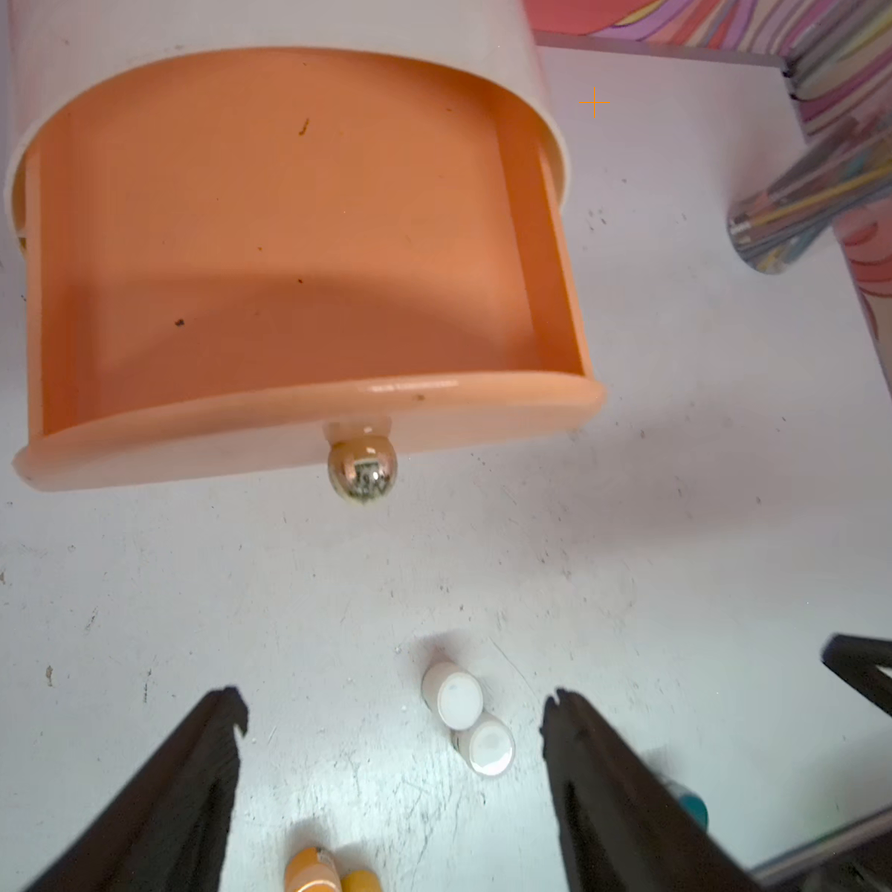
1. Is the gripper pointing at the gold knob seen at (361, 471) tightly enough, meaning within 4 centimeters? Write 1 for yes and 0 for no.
1
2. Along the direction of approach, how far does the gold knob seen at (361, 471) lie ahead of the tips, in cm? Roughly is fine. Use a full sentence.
Projected onto the approach axis, the distance from the fingertips to the gold knob seen at (361, 471) comes to 6 centimeters.
